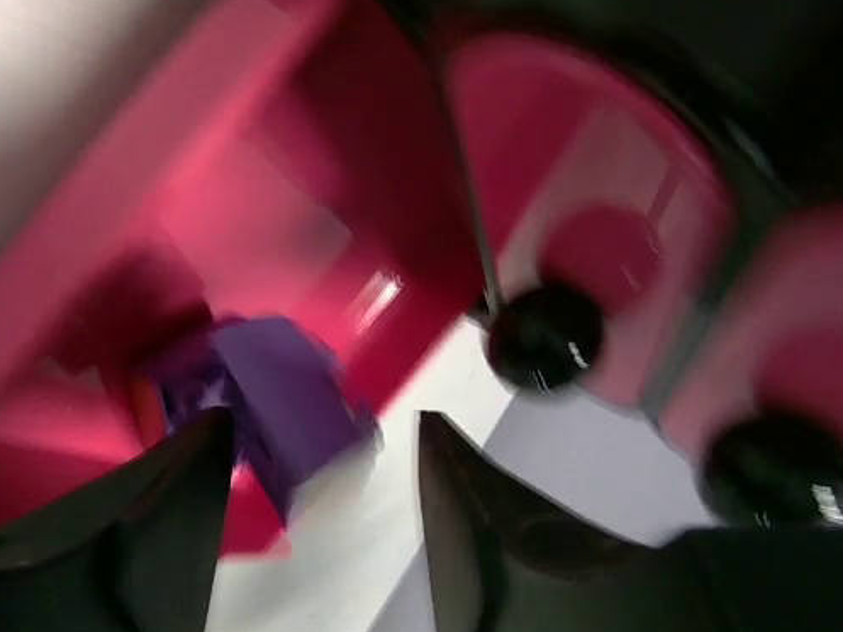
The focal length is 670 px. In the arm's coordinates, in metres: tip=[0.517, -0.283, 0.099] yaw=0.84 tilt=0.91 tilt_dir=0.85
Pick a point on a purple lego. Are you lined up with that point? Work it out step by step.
Purple lego: at (272, 397)
Going straight down, the gripper lands at: (322, 423)
Offset right in the image ≈ -0.003 m
Offset up in the image ≈ 0.004 m
Image right, in the arm's axes = (cos(yaw), sin(yaw)) = (cos(0.84), sin(0.84)) = (0.667, 0.745)
Image up, in the arm's axes = (-sin(yaw), cos(yaw)) = (-0.745, 0.667)
Move = offset right * image right + offset up * image up = -0.003 * (0.667, 0.745) + 0.004 * (-0.745, 0.667) = (-0.005, 0.000) m
Goal = tip + move = (0.517, -0.283) + (-0.005, 0.000) = (0.512, -0.283) m
Length of the move = sqrt((-0.005)^2 + 0.000^2) = 0.005 m
Lined up (within 0.02 m)? 0.005 < 0.02, so yes
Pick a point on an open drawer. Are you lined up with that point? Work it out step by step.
Open drawer: at (241, 158)
Going straight down, the gripper lands at: (322, 423)
Offset right in the image ≈ 0.041 m (measured in the arm's xy plane; from this camera angle, the point appears left of the landing spot)
Offset up in the image ≈ 0.022 m
Image right, in the arm's axes = (cos(yaw), sin(yaw)) = (cos(0.84), sin(0.84)) = (0.667, 0.745)
Image up, in the arm's axes = (-sin(yaw), cos(yaw)) = (-0.745, 0.667)
Move = offset right * image right + offset up * image up = 0.041 * (0.667, 0.745) + 0.022 * (-0.745, 0.667) = (0.011, 0.045) m
Goal = tip + move = (0.517, -0.283) + (0.011, 0.045) = (0.528, -0.238) m
Length of the move = sqrt(0.011^2 + 0.045^2) = 0.046 m
Lined up (within 0.02 m)? 0.046 >= 0.02, so no
